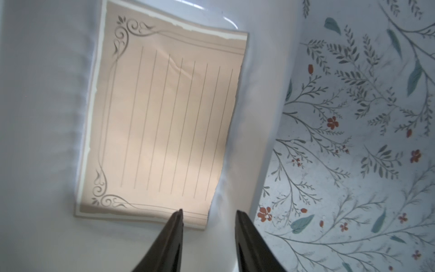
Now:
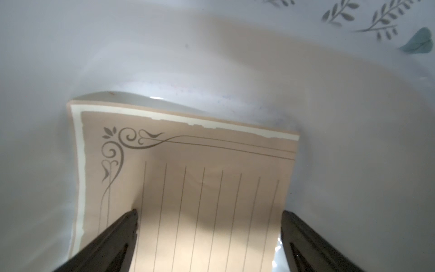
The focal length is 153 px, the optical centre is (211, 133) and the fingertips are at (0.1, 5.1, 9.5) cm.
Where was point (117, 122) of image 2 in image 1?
[126, 14]
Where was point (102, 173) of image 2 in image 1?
[113, 49]
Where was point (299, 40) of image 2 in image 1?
out of view
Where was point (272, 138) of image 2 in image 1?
[230, 39]
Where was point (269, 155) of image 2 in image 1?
[227, 50]
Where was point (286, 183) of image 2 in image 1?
[237, 71]
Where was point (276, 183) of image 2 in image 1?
[231, 71]
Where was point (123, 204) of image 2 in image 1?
[125, 75]
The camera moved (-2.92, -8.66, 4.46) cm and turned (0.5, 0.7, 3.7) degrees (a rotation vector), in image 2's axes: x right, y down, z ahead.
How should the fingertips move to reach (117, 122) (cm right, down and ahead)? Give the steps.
In image 1: (126, 14)
Lens distortion: small, but non-square pixels can throw off triangulation
Estimated depth ~ 9.1 cm
Right of the camera = (x - centre x) * depth / focal length = (117 - 211) * 9.1 / 153 = -5.6 cm
Down from the camera = (y - centre y) * depth / focal length = (122 - 133) * 9.1 / 153 = -0.7 cm
Offset = (right, down, depth) - fingertips = (-5.6, -0.7, 9.1) - (0.1, 5.1, 9.5) = (-5.7, -5.8, -0.4) cm
Between the fingers? no
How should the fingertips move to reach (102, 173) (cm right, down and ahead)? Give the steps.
In image 1: (113, 49)
Lens distortion: small, but non-square pixels can throw off triangulation
Estimated depth ~ 9.3 cm
Right of the camera = (x - centre x) * depth / focal length = (102 - 211) * 9.3 / 153 = -6.6 cm
Down from the camera = (y - centre y) * depth / focal length = (173 - 133) * 9.3 / 153 = 2.4 cm
Offset = (right, down, depth) - fingertips = (-6.6, 2.4, 9.3) - (0.1, 5.1, 9.5) = (-6.7, -2.7, -0.2) cm
Between the fingers? no
